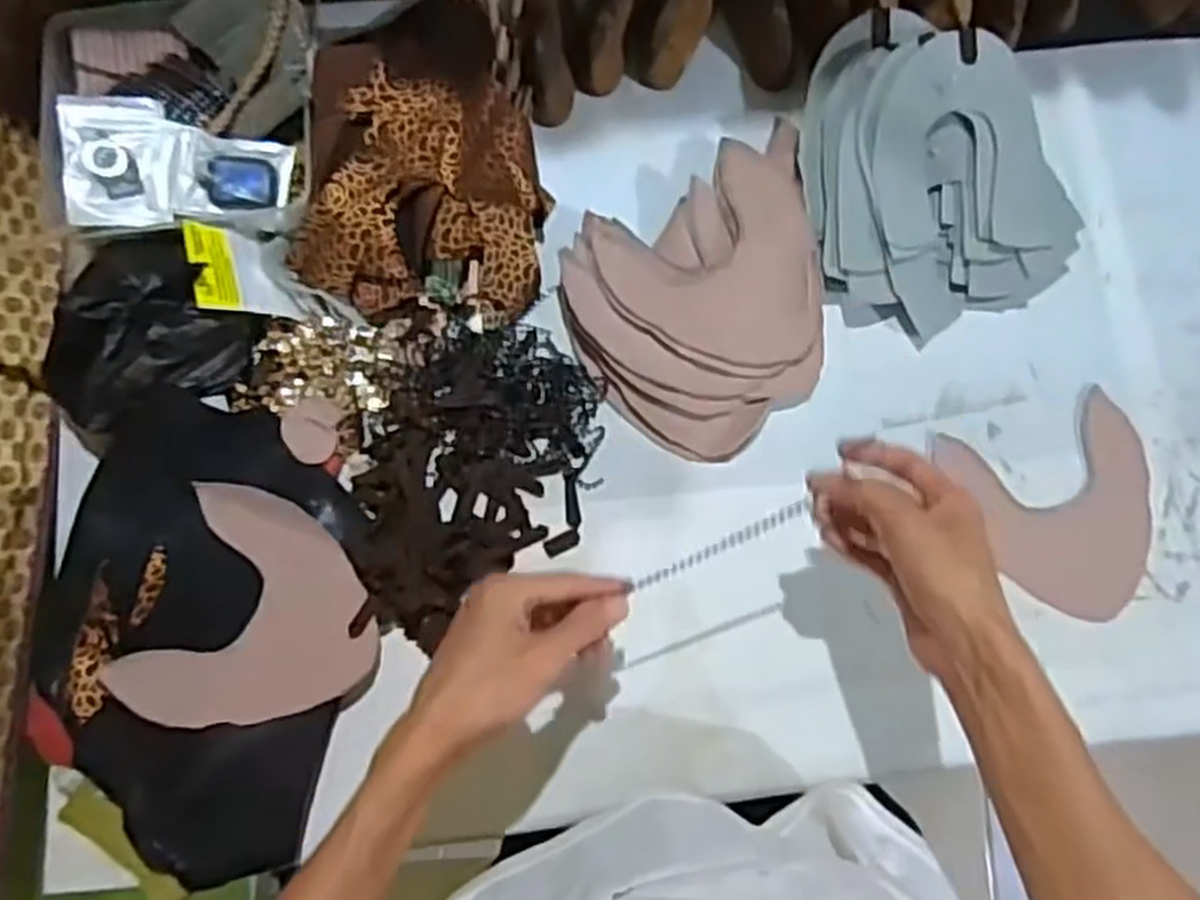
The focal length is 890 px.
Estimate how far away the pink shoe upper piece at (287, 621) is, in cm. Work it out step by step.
Endpoints: (100, 670), (374, 670)
Physical size ~ 19.2 cm
Apparent size = 374 - 100 = 274 px
Distance = focal length * physical size / apparent size = 890 * 19.2 / 274 = 62.4 cm
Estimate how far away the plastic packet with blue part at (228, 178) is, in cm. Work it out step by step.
Endpoints: (176, 173), (294, 173)
Physical size ~ 9.1 cm
Apparent size = 294 - 176 = 118 px
Distance = focal length * physical size / apparent size = 890 * 9.1 / 118 = 68.6 cm
